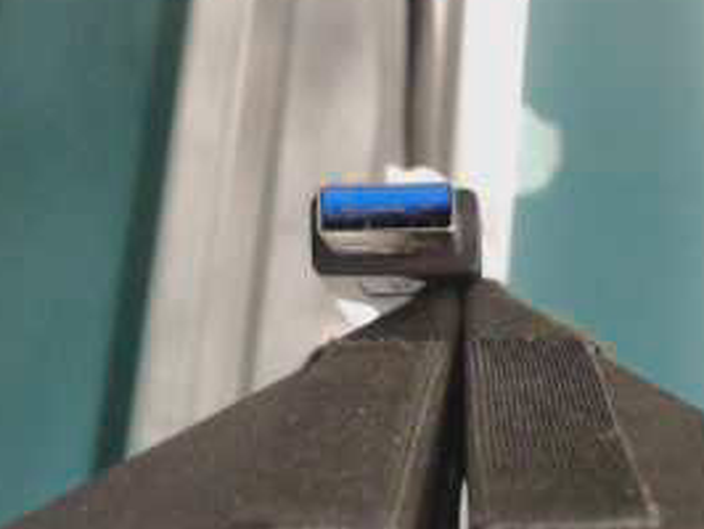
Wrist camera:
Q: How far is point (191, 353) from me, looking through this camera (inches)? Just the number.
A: 11.3
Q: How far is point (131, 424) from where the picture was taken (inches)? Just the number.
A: 11.8
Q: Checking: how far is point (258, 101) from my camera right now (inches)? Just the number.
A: 11.9
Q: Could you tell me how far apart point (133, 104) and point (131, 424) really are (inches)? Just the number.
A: 2.5
